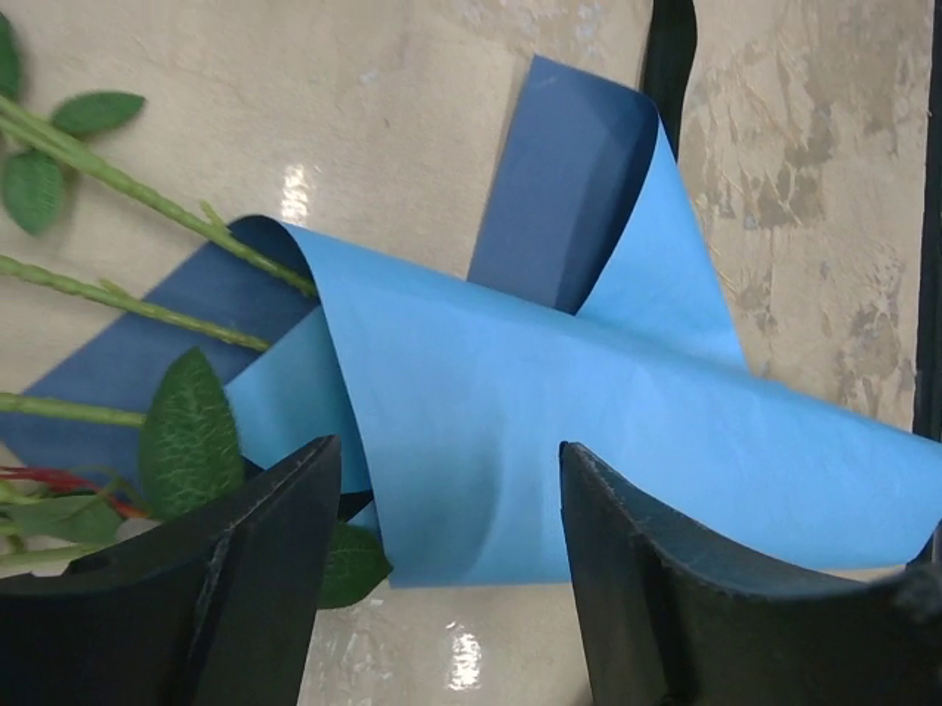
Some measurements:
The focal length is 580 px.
**Suppose the broad leaf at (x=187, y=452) gets bumped leftward in the photo. Does that move it toward the centre?
A. yes B. no**
B

**With the camera held level facing south, which way from centre lies the broad leaf, east or west?
A. west B. east**
B

